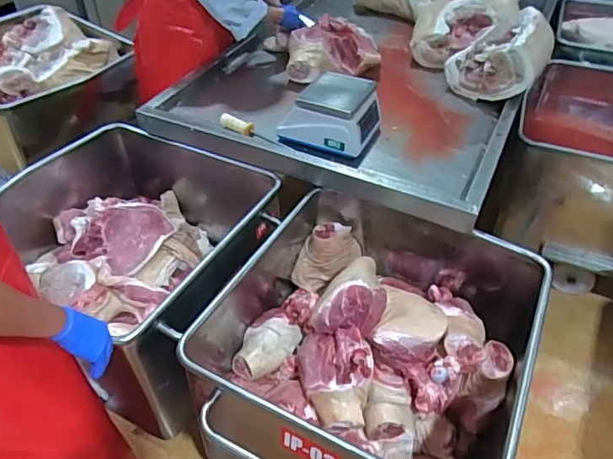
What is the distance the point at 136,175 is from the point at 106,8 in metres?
1.296

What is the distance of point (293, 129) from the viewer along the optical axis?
56.14 inches

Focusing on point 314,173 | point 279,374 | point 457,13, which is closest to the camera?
point 279,374

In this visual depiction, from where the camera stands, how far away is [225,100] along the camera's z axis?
1778mm

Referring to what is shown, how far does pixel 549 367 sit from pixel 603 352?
271mm

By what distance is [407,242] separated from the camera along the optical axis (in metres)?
1.485

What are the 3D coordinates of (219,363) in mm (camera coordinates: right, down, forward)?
(-215, 329, 1246)

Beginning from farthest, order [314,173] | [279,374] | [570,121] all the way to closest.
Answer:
[570,121]
[314,173]
[279,374]

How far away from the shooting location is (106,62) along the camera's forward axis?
1.921m

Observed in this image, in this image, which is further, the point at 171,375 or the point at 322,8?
the point at 322,8

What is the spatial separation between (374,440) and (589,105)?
1733mm

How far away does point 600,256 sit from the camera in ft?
5.661

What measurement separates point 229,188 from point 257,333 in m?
0.592

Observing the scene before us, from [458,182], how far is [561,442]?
0.840 metres

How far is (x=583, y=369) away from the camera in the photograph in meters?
1.743

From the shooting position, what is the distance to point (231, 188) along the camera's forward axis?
1.677 meters

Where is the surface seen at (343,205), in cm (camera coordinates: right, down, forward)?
(10.4, -6.8, 143.9)

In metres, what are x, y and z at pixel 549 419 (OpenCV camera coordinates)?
(0.733, 0.573, 1.533)

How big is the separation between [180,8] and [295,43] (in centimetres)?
39.3

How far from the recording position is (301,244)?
1442 millimetres

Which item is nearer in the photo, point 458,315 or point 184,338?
point 184,338

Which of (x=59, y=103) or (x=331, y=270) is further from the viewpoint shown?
(x=59, y=103)

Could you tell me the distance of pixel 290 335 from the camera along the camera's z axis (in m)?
1.252
